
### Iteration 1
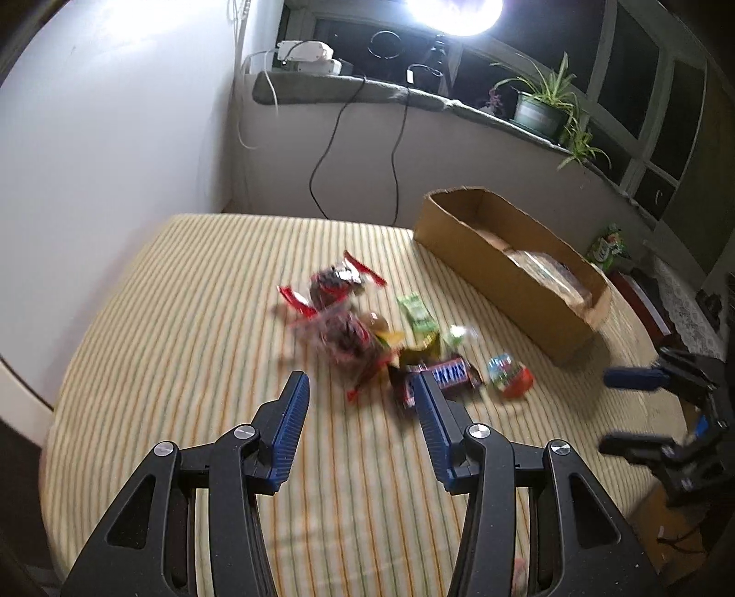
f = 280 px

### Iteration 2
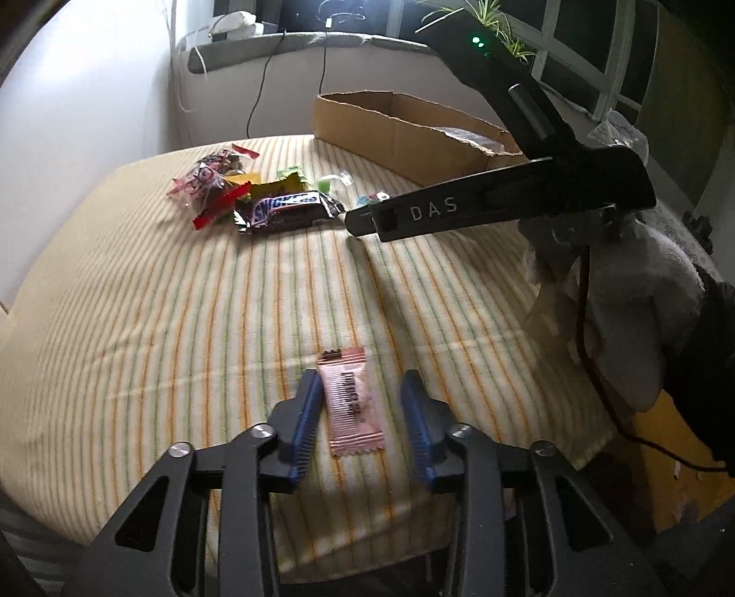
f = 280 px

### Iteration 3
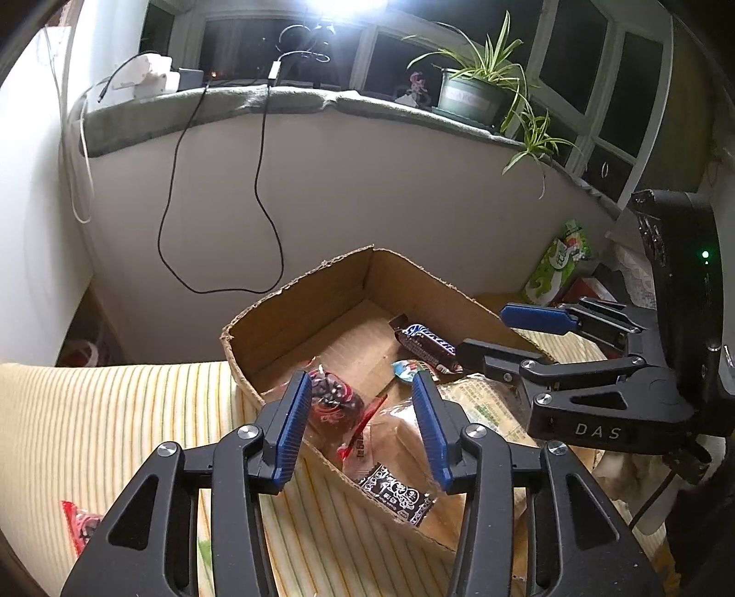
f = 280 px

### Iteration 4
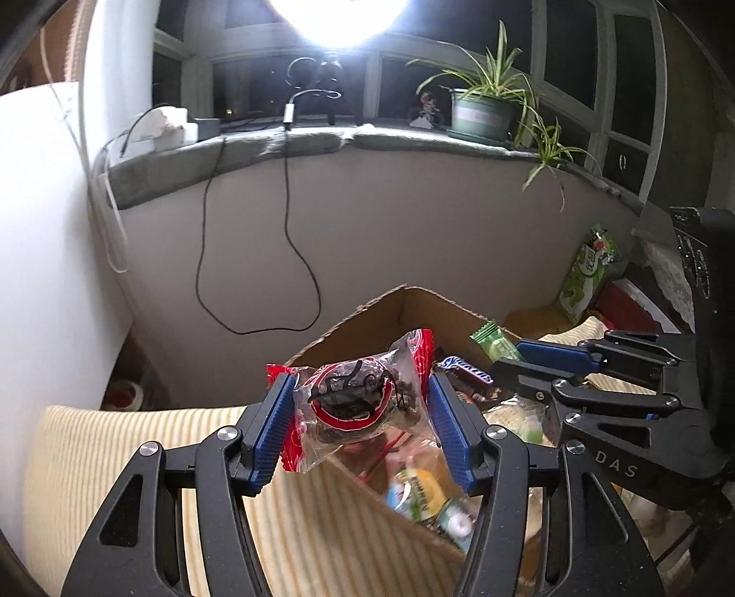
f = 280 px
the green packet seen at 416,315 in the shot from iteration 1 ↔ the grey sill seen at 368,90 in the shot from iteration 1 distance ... 0.505 m.
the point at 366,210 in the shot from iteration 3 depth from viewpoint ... 0.495 m.
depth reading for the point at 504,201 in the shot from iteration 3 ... 0.563 m.
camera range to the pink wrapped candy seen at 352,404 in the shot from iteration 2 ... 0.115 m.
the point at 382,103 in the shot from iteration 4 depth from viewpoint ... 0.948 m.
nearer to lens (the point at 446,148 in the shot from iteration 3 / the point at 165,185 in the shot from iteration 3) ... The point at 165,185 in the shot from iteration 3.
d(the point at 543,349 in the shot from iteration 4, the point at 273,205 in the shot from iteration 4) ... 0.411 m.
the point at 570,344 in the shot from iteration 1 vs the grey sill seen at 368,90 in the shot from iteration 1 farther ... The grey sill seen at 368,90 in the shot from iteration 1.
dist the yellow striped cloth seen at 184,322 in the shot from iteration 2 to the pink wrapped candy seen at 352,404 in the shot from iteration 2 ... 0.100 m.
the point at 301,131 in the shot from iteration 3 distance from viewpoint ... 0.359 m.
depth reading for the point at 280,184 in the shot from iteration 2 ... 0.202 m.
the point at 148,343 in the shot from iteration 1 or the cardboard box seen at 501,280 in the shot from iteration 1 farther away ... The cardboard box seen at 501,280 in the shot from iteration 1.
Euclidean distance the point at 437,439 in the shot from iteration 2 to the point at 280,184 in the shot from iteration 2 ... 0.204 m.
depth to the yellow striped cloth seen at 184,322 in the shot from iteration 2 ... 0.133 m.
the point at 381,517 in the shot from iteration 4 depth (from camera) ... 0.160 m.
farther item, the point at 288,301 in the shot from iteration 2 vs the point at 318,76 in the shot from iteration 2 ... The point at 318,76 in the shot from iteration 2.
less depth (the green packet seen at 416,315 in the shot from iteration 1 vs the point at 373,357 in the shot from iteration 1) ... The point at 373,357 in the shot from iteration 1.
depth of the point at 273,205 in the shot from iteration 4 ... 0.412 m.
